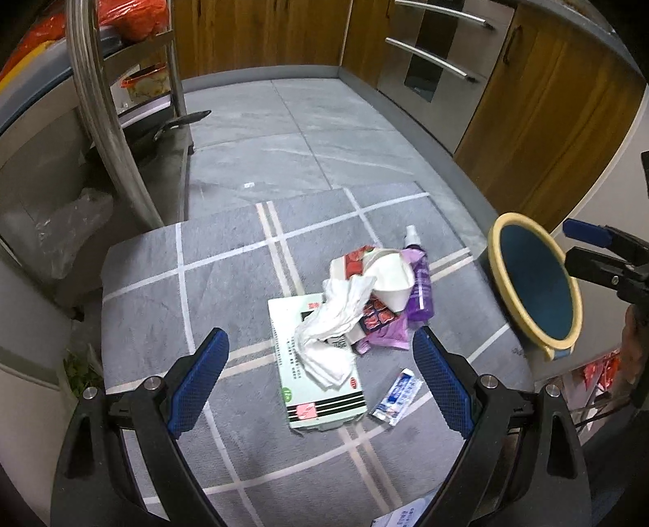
### How far does the spot at (115, 291) lie from the point of view of this shot, in inches? Leave out the unit.
9.1

### Please give distance of the spot at (461, 336) from the spot at (299, 110). Measure in inches. Leave out the unit.
42.8

### The spot at (238, 216) and the spot at (335, 320): distance, in inches? Leave out the unit.
7.6

### How far back from the lens is the spot at (335, 320), in inches? Leave out the unit.
8.3

### If I'm looking through this camera, how far away is the spot at (299, 110), in inches? Leave out the unit.
38.2

### From the camera's point of view, which is nearer: the spot at (229, 79) or the spot at (414, 465)?
spot at (414, 465)

